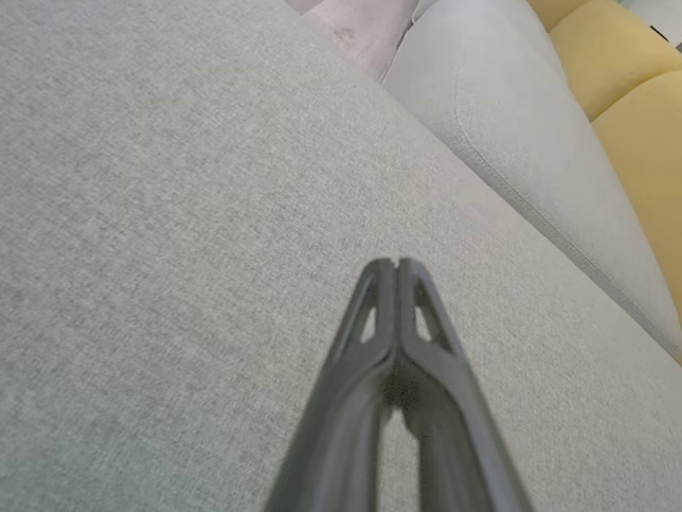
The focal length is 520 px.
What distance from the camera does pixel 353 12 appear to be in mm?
1696

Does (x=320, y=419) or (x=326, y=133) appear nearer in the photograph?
(x=320, y=419)

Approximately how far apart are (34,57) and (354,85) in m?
0.22

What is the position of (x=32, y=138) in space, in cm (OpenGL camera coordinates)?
(-9.9, 3.8, -17.2)

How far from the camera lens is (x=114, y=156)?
189 millimetres

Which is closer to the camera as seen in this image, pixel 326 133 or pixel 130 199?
pixel 130 199

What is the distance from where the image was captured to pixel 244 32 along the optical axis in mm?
300

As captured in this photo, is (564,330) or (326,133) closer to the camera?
(326,133)

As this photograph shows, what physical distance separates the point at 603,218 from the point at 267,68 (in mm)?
628

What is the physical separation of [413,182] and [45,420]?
237 mm

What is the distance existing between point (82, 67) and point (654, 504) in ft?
1.20

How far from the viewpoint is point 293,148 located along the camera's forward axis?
0.26m

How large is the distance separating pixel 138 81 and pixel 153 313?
106 mm

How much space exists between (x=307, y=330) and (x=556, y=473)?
0.15 metres

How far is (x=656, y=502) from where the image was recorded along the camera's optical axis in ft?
0.95

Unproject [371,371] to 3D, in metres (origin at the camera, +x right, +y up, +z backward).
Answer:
(0.004, -0.017, -0.075)

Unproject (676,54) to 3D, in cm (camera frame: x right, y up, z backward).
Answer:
(109.6, 66.0, -155.1)

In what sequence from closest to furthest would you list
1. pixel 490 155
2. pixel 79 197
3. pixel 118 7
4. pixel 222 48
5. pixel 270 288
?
pixel 79 197 → pixel 270 288 → pixel 118 7 → pixel 222 48 → pixel 490 155

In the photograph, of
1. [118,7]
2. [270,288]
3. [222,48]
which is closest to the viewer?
[270,288]

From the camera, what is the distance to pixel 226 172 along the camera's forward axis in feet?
0.71

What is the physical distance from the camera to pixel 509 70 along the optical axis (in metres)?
0.93

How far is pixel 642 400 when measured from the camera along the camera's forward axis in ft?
1.18

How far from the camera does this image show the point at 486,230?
355mm
